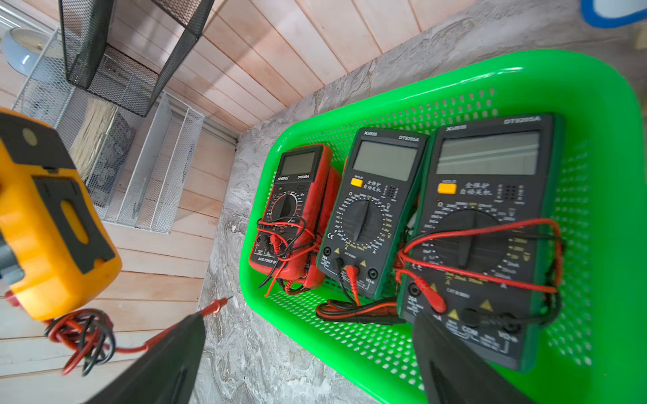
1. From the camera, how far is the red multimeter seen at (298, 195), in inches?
Measured from the camera, the red multimeter seen at (298, 195) is 12.4 inches away.
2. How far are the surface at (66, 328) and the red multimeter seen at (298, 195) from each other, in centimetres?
The distance of the surface at (66, 328) from the red multimeter seen at (298, 195) is about 23.6 centimetres.
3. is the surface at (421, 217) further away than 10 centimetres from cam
yes
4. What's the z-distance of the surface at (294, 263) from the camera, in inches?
The depth of the surface at (294, 263) is 10.8 inches.
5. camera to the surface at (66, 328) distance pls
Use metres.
In this image, the depth of the surface at (66, 328) is roughly 0.153 metres.
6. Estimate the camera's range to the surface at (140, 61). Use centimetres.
The surface at (140, 61) lies at roughly 54.3 centimetres from the camera.
